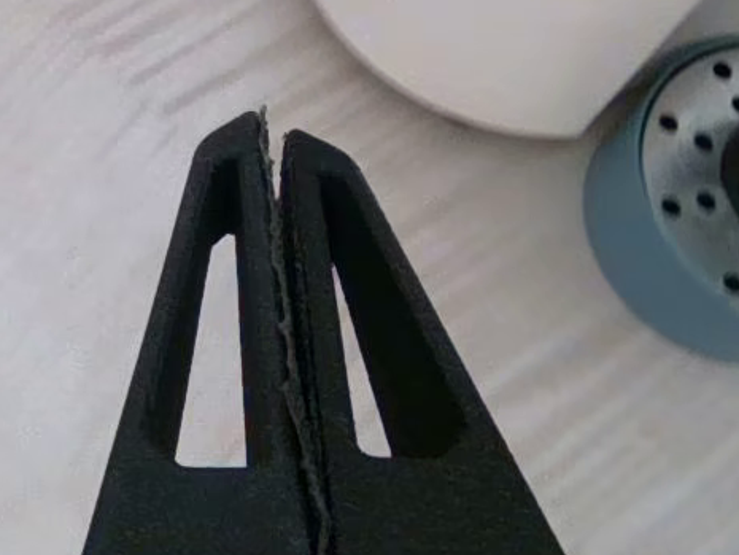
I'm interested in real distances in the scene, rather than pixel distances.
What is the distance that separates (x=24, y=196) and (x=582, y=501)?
0.792 feet

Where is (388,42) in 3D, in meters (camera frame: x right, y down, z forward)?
(0.007, -0.093, 0.414)

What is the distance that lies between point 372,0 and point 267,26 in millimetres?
65

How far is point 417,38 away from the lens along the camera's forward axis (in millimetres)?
404

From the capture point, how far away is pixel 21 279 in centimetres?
39.0

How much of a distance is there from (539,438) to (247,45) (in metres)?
0.199

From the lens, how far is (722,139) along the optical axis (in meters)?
0.418

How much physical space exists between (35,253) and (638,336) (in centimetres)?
23.9

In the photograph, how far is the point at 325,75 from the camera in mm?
447

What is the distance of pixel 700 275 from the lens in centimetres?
39.8

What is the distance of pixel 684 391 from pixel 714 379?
1.4 centimetres

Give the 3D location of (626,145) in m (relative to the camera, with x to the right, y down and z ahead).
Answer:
(0.095, -0.051, 0.418)

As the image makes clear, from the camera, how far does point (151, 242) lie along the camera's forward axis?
1.336 ft

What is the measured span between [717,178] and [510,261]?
0.081 m

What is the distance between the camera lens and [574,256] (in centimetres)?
44.5

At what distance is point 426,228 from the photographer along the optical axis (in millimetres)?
434

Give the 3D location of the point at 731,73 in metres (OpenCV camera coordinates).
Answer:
(0.136, -0.079, 0.427)

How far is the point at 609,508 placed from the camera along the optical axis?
414 millimetres
